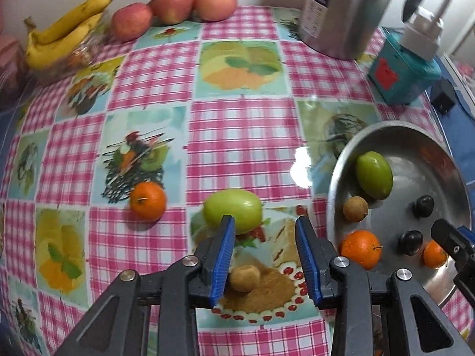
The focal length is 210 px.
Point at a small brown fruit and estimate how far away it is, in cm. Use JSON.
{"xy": [244, 278], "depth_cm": 15.7}
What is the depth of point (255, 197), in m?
0.172
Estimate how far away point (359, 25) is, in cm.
23.7
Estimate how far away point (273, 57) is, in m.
0.275
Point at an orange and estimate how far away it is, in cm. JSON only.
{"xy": [148, 201], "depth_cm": 16.4}
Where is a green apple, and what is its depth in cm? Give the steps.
Position in the image: (233, 209)
Edge pixels: (203, 202), (263, 218)
Span in the image = √((263 - 203)² + (218 - 202)²) = 62 px
Physical span ≈ 5.0 cm
Distance = focal length · physical span / span in the image = 210 · 5.0 / 62 = 16.9 cm
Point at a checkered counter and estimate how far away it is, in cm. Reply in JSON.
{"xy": [239, 128], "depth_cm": 22.9}
